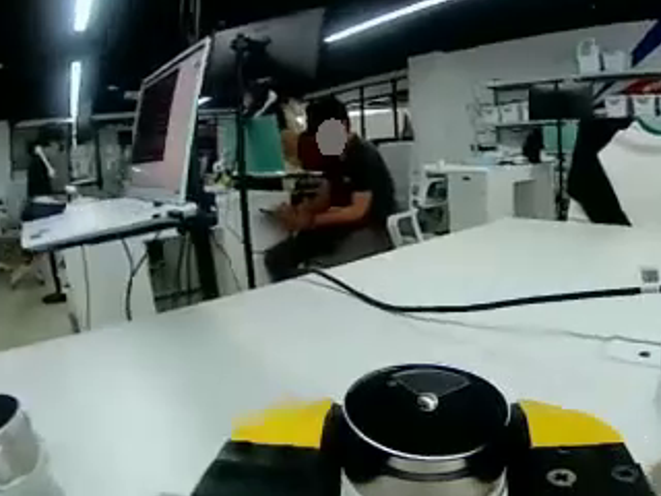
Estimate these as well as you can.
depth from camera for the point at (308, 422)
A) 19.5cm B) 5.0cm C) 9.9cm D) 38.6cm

C

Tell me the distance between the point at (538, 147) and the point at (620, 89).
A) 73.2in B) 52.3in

B

